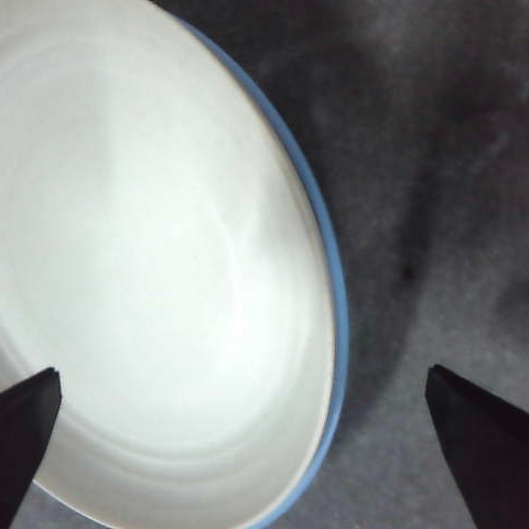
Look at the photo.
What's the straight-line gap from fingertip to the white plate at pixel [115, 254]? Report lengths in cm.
10.1 centimeters.
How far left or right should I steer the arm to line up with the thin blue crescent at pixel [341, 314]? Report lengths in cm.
Right by 2.9 centimeters.
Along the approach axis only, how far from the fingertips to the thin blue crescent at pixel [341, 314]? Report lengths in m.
0.032 meters.
